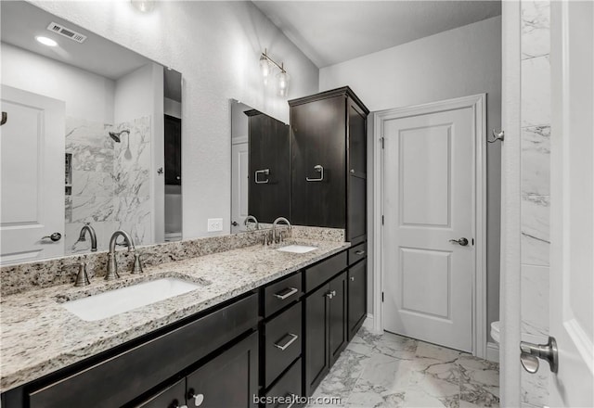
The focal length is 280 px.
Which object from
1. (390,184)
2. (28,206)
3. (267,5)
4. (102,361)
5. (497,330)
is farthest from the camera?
(390,184)

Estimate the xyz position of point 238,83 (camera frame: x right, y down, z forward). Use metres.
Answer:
(-0.44, -0.89, 2.04)

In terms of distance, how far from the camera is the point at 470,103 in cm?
233

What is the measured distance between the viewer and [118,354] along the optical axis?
0.72 m

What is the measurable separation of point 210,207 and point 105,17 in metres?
1.09

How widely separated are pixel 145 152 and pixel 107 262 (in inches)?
22.5

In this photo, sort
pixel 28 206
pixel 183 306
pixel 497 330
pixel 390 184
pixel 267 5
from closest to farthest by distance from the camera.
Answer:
pixel 183 306 → pixel 28 206 → pixel 497 330 → pixel 267 5 → pixel 390 184

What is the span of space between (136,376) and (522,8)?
6.22 feet

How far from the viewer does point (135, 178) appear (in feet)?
4.58

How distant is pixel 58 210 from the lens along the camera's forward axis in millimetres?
1135

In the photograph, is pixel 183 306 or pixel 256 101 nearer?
pixel 183 306

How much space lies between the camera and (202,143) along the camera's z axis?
1763 millimetres

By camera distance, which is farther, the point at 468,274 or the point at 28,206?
the point at 468,274

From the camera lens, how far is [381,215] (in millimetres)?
2748

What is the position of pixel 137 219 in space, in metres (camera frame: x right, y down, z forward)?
(-0.81, 0.08, 1.40)

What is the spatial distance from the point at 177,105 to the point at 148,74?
8.0 inches

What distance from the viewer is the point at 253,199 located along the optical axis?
7.23ft

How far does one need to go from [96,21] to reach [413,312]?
10.1 feet

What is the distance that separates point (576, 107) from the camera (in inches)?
15.7

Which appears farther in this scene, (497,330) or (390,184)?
(390,184)

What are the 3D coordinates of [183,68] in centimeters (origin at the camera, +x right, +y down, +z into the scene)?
(-68, -81, 164)

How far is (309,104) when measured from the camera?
8.28ft

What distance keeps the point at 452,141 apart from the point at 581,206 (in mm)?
2327
